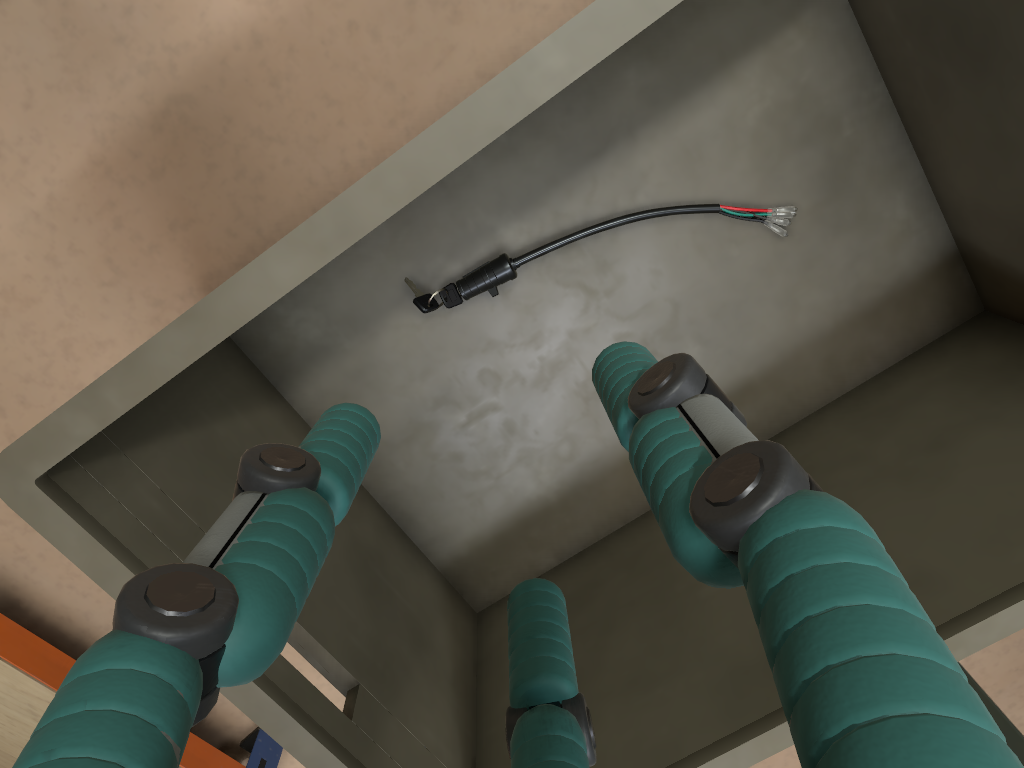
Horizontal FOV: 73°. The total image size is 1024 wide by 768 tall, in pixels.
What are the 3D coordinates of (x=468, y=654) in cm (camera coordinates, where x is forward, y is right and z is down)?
(68.8, -4.3, 26.9)

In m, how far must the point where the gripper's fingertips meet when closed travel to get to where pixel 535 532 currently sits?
0.58

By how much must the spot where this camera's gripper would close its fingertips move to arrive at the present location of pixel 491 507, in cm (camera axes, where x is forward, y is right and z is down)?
(55.0, -1.9, 10.1)

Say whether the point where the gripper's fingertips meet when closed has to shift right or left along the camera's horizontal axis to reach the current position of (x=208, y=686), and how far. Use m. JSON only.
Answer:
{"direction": "left", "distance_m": 0.039}

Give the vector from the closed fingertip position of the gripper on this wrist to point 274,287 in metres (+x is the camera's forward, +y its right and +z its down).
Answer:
(0.170, -0.113, -0.073)

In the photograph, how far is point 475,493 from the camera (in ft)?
2.32

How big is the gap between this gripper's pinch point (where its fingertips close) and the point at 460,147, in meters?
0.20

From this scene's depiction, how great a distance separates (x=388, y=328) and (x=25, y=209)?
0.34 metres

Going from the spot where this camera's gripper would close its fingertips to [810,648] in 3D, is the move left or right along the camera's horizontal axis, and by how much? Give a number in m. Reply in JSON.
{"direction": "right", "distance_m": 0.029}

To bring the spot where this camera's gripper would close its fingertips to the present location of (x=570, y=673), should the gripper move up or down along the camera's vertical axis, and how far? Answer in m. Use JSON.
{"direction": "down", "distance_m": 0.039}

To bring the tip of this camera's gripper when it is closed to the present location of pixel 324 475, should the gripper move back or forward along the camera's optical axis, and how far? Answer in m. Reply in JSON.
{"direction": "back", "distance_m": 0.029}

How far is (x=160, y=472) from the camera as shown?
0.46 m

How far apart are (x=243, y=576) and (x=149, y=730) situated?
0.03m

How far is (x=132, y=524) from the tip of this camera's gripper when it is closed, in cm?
33.6

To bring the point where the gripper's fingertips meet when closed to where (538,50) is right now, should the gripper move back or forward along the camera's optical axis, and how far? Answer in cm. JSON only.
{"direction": "forward", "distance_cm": 13.7}

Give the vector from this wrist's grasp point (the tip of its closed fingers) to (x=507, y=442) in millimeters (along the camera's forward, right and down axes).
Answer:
(524, -2, 32)

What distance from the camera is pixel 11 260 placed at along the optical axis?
2.109 feet

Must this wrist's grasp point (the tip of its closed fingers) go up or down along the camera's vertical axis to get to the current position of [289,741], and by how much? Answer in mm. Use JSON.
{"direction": "down", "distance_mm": 201}

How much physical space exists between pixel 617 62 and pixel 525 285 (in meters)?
0.20

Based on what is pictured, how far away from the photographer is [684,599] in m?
0.59
